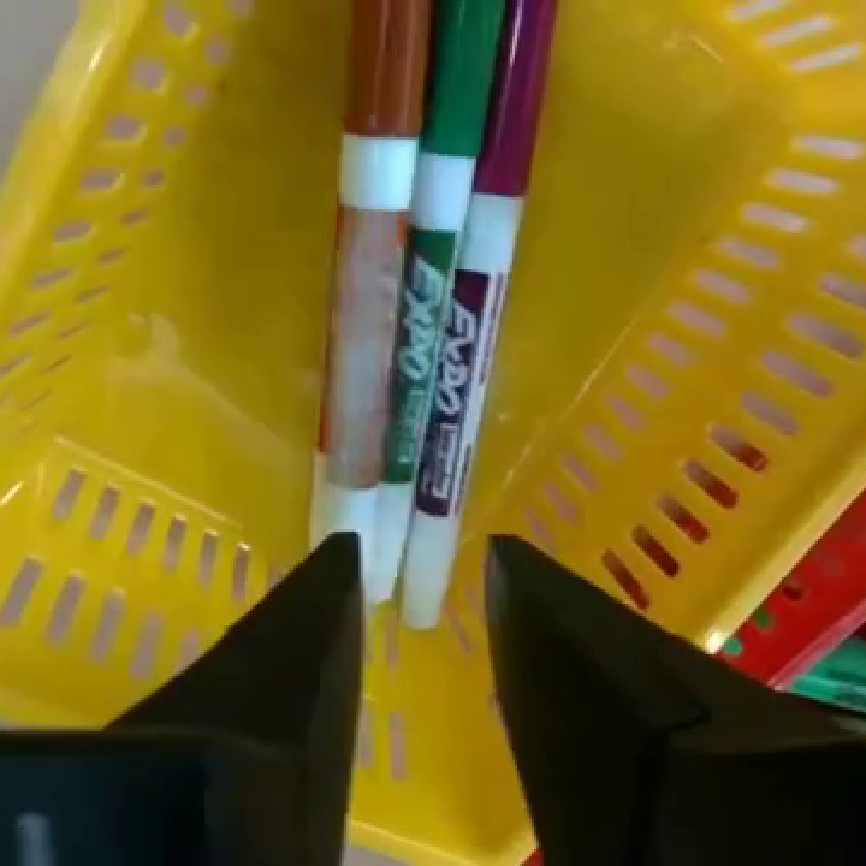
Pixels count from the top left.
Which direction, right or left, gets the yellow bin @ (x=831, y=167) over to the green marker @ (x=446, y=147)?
Left
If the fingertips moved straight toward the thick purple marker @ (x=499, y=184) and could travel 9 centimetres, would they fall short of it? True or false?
False
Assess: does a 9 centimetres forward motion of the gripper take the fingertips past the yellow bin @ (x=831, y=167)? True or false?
True
